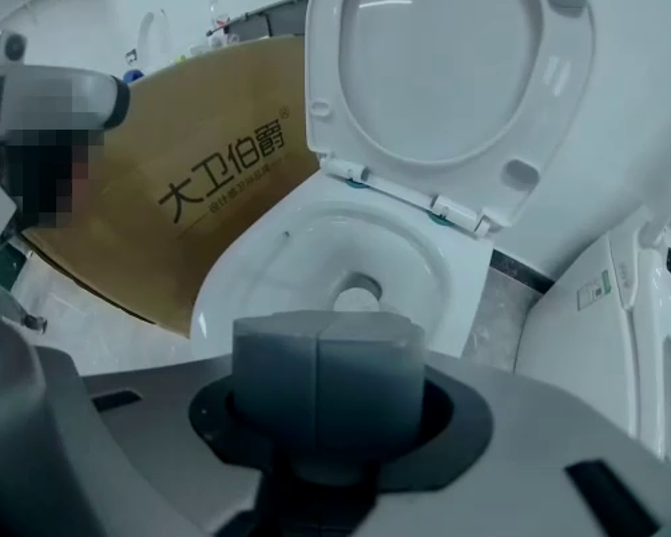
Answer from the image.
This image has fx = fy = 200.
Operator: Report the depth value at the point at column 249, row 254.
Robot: approximately 312 millimeters
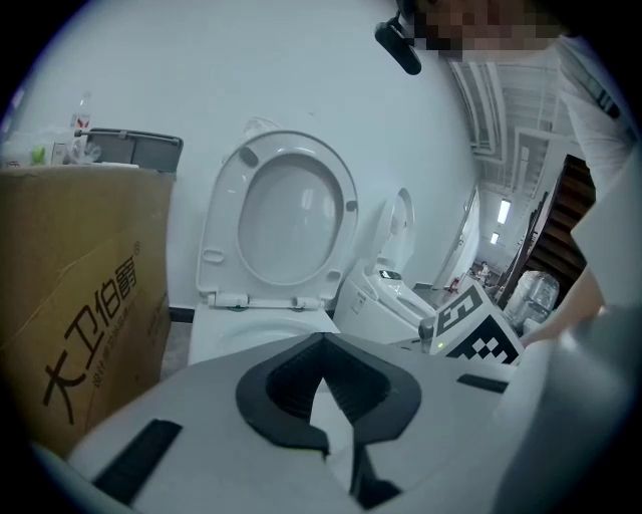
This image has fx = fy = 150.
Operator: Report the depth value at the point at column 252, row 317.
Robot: approximately 328 millimeters
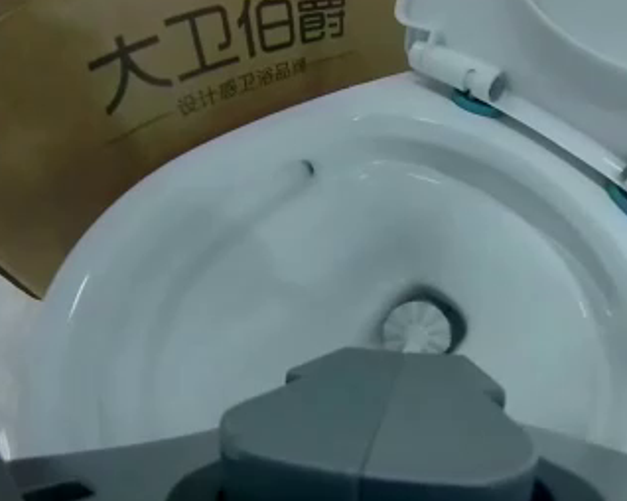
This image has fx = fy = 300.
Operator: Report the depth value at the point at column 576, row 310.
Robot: approximately 176 millimeters
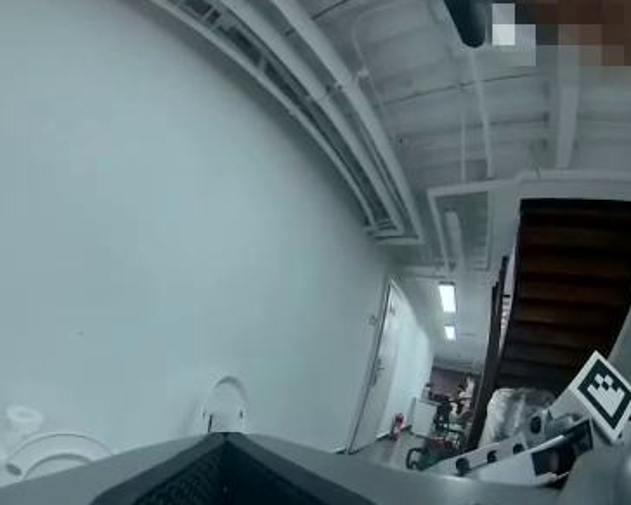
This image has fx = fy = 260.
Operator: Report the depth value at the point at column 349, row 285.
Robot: approximately 2337 millimeters
